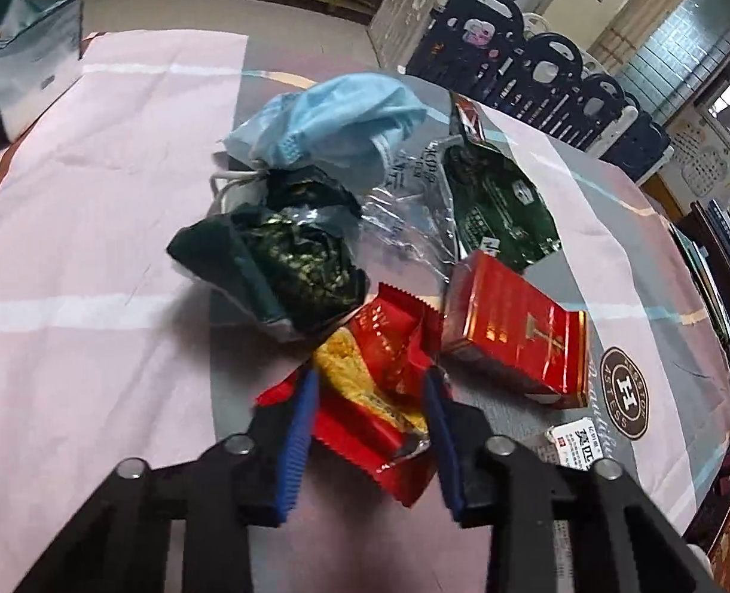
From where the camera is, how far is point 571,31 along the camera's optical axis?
170.1 centimetres

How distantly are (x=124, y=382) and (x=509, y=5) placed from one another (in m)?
1.505

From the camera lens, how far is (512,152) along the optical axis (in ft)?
1.146

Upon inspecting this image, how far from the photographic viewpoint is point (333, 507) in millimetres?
126

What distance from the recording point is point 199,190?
17.1cm

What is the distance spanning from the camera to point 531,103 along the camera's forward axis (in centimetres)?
135.7

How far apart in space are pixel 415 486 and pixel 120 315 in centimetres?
12.9

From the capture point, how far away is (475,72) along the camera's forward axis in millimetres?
1229

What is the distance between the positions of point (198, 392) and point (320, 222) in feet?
0.264

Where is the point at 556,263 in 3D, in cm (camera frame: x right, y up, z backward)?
(15.8, 2.6, -27.5)

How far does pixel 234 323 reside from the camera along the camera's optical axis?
14.7 cm

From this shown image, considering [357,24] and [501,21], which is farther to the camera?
[357,24]

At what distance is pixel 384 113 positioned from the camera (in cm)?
15.3

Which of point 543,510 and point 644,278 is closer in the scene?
point 543,510

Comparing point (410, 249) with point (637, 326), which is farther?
point (637, 326)

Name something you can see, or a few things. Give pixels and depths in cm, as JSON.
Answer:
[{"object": "striped tablecloth", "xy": [71, 259], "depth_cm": 12.5}, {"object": "green foil packet", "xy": [495, 211], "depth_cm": 21.3}, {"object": "dark green crumpled bag", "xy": [287, 259], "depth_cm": 12.1}, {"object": "red carton", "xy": [513, 342], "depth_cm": 17.1}, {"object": "blue face mask", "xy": [333, 119], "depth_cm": 13.7}]

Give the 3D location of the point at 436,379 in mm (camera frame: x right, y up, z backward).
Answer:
(22, -25, -108)

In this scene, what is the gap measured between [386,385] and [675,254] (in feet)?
2.040
